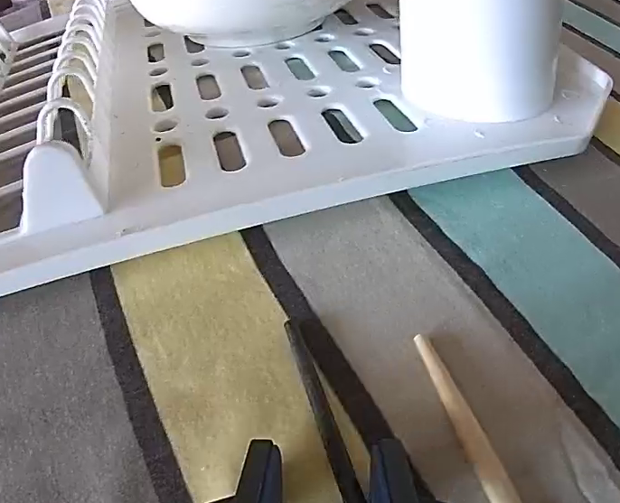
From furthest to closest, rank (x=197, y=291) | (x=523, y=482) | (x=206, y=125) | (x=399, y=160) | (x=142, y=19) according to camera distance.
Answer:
(x=142, y=19) → (x=206, y=125) → (x=399, y=160) → (x=197, y=291) → (x=523, y=482)

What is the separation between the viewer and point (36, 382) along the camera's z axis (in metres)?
0.148

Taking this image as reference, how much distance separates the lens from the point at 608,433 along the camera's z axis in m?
0.124

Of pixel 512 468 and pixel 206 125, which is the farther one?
pixel 206 125

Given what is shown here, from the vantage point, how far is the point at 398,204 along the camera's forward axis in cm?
19.3

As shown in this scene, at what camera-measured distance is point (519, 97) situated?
0.205 metres

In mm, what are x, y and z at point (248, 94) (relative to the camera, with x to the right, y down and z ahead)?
(-29, -73, 249)

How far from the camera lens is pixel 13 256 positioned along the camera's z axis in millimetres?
168

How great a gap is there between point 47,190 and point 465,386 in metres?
0.146

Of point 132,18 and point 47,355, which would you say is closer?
point 47,355

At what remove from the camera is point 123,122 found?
24.0cm

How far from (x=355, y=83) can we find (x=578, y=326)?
6.01 inches

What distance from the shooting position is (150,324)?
0.161 m

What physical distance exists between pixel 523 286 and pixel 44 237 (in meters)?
0.158

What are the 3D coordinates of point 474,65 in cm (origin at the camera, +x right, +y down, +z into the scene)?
(6.2, -7.3, 19.9)

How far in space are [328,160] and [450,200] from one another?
4.6 cm

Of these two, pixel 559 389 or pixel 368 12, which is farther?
pixel 368 12

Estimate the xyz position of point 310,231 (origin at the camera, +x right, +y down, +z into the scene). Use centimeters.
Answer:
(0.0, -0.7, 18.6)

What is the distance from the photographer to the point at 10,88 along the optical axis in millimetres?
293

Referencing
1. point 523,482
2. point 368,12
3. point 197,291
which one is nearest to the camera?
point 523,482

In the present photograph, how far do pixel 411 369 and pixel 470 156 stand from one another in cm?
8.1

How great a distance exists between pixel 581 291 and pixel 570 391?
39mm

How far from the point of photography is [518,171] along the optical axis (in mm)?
205
